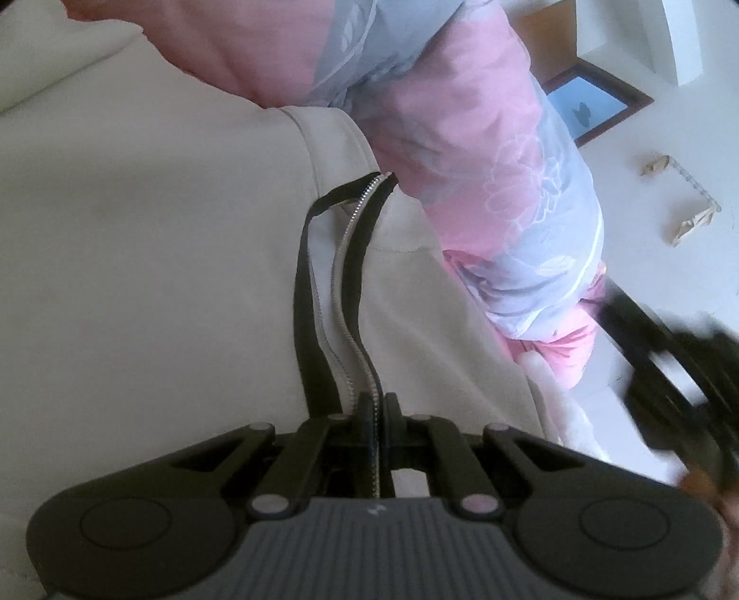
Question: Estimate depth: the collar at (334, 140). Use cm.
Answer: 23.5 centimeters

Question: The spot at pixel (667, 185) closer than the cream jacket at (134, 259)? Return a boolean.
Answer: False

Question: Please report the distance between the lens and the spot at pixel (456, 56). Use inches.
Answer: 10.3 inches

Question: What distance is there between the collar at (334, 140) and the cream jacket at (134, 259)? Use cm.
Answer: 17.7 centimeters

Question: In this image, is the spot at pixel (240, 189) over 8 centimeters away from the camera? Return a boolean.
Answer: True

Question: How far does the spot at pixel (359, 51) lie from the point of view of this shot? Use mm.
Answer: 255 millimeters

